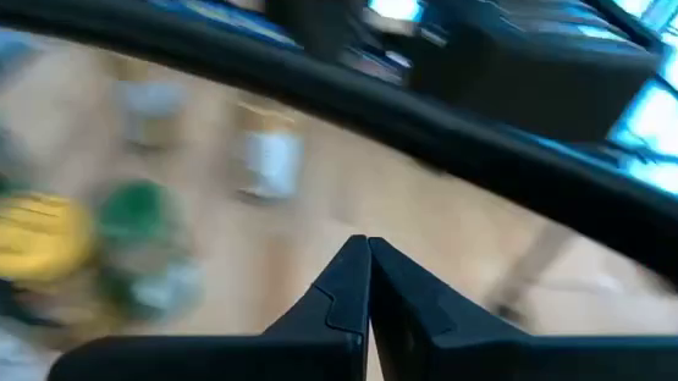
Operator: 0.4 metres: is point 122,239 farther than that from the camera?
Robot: no
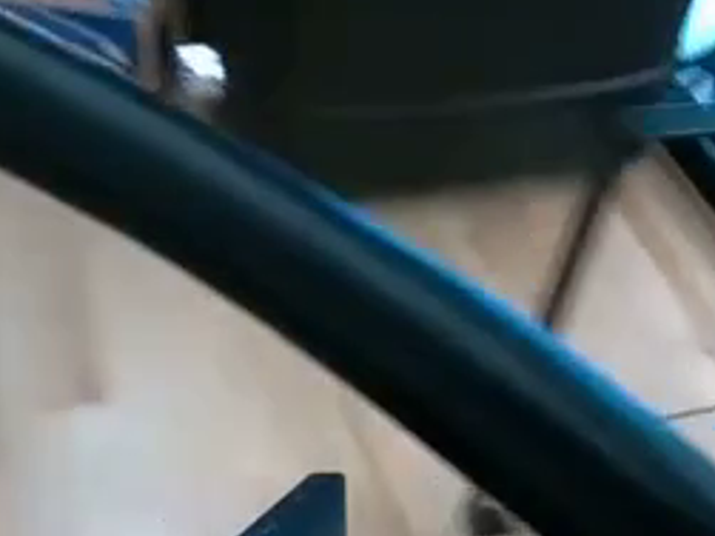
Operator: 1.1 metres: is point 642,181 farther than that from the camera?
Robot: no
